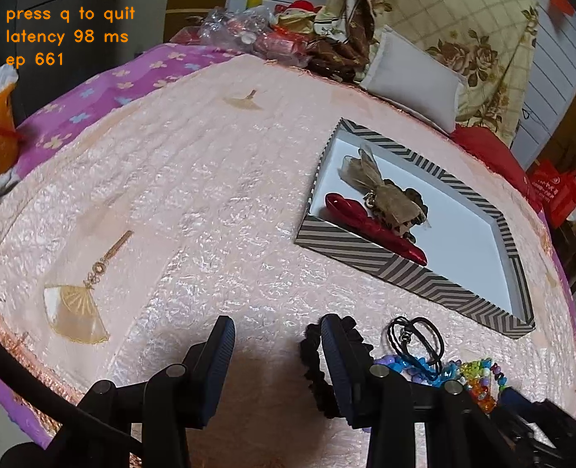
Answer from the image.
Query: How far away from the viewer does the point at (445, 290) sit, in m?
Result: 0.199 m
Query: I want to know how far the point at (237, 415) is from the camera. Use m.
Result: 0.125 m
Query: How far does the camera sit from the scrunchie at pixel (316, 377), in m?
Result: 0.147 m
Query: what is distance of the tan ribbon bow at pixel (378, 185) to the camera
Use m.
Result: 0.263 m
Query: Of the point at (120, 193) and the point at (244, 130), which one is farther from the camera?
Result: the point at (244, 130)
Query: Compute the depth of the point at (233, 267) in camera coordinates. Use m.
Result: 0.192 m
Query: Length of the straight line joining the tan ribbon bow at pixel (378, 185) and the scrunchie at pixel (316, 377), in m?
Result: 0.203 m
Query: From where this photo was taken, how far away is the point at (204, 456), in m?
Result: 0.102 m
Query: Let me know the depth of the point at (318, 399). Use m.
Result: 0.137 m
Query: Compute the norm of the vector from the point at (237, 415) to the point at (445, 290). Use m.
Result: 0.200 m
